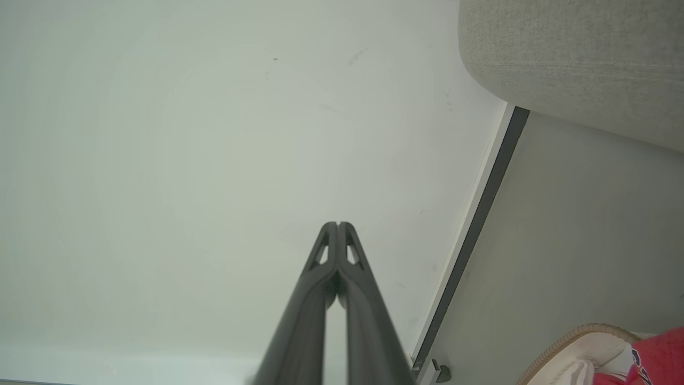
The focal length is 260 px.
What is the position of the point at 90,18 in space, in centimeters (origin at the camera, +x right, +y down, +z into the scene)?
(-45.9, -32.2, 44.2)

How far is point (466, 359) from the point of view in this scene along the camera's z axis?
732 mm

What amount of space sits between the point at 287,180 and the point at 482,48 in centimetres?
46.4

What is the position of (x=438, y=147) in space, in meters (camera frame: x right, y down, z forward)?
(0.232, -0.108, 0.609)

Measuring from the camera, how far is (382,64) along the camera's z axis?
523 mm

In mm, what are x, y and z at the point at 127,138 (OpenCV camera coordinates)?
(-459, -119, 544)

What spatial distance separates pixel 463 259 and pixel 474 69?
594mm

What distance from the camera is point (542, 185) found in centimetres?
52.8

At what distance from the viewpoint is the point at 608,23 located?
138 millimetres

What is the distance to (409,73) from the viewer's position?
53.4 cm

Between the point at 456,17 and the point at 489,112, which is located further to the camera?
the point at 489,112

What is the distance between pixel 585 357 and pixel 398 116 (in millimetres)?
502

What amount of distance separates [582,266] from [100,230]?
1047 millimetres

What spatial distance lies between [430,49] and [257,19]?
342 mm

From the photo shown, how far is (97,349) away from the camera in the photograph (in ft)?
2.699

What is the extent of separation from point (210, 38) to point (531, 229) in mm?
760

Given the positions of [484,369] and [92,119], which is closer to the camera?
[92,119]

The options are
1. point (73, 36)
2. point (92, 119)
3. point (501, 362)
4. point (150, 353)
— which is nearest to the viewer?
point (73, 36)

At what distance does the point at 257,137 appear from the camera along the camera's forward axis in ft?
1.869

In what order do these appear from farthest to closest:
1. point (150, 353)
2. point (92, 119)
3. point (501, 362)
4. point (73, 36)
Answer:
point (150, 353) > point (501, 362) > point (92, 119) > point (73, 36)

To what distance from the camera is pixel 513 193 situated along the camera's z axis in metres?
0.610

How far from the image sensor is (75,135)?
529mm
